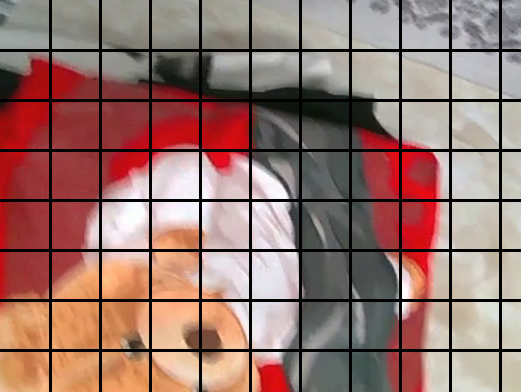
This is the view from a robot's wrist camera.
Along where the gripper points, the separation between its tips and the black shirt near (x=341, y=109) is 11 inches.
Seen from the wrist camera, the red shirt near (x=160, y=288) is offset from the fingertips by 2 inches to the left.
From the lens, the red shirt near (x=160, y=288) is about 11 inches away.
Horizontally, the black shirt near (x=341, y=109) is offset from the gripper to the right.
